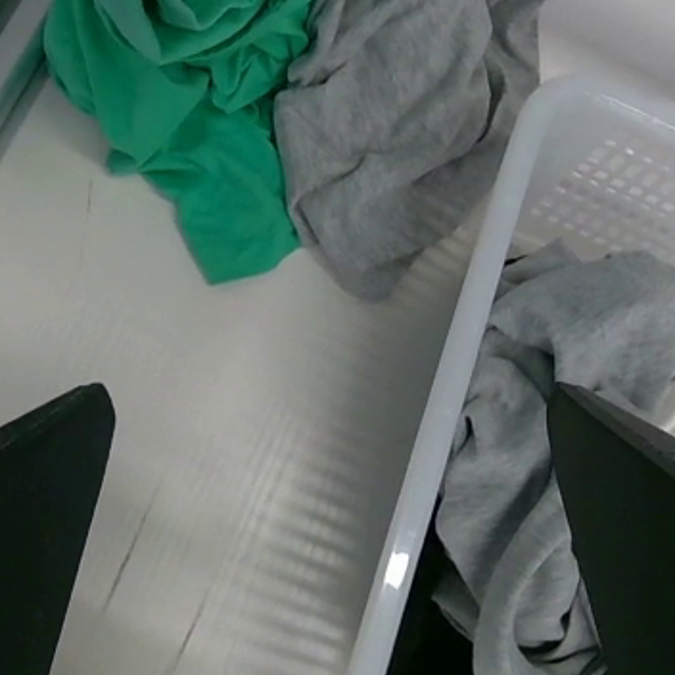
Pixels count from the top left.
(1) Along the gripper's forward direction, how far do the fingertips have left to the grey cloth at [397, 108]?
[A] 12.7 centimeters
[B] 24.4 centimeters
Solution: [B] 24.4 centimeters
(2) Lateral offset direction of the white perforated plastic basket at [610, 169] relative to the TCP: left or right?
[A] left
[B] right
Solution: [B] right
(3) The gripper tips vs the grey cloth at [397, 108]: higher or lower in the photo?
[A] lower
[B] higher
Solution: [A] lower
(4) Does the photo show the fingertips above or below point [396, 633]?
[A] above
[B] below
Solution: [A] above
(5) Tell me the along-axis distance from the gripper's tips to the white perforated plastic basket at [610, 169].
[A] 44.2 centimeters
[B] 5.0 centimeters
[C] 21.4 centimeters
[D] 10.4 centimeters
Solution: [C] 21.4 centimeters
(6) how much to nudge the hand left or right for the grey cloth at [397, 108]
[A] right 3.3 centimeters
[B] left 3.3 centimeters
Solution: [A] right 3.3 centimeters
